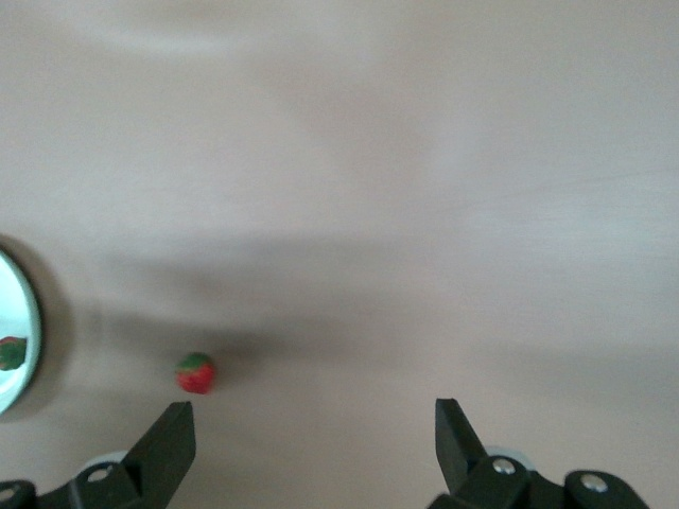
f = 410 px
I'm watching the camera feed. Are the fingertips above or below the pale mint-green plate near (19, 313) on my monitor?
below
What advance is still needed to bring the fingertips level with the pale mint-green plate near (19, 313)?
roughly 9.4 inches
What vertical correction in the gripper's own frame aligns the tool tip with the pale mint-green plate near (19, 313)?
down: 0.9 inches
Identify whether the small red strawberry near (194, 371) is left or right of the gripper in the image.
left
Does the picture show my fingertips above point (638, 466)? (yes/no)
yes
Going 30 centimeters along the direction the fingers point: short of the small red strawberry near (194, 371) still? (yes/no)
no
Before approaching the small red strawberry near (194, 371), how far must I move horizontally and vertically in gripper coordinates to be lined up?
left: 4.6 inches, then down: 2.5 inches
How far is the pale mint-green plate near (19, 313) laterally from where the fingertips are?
left: 12.0 inches
